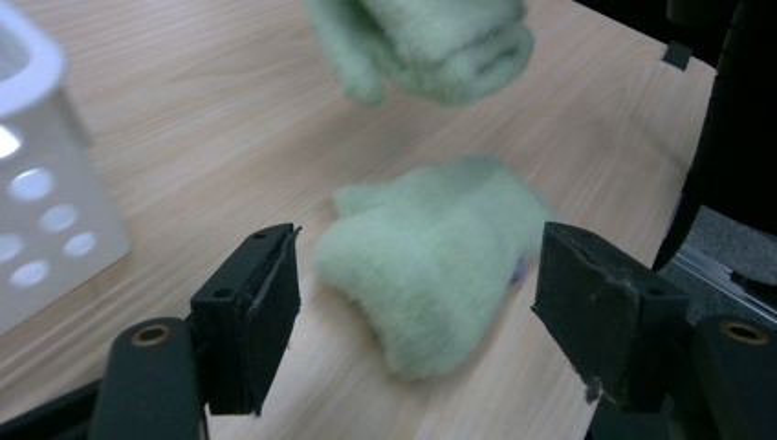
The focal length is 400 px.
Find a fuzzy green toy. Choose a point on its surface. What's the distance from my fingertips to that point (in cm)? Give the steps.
Where the fingertips would meet: at (422, 246), depth ≈ 11.4 cm
Fuzzy green toy: at (427, 242), depth ≈ 15.0 cm
Forward = object depth - fingertip depth = 15.0 - 11.4 = 3.6 cm
Right of the fingertips ≈ 0.5 cm
Down from the fingertips ≈ 0.1 cm
Distance = sqrt(forward^2 + right^2 + down^2) = sqrt(3.6^2 + 0.5^2 + 0.1^2) = 3.6 cm
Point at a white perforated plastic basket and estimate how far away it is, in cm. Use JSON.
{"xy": [63, 233], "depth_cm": 12.3}
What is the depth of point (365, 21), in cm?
14.2
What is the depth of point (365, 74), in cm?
13.4
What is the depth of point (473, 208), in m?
0.171
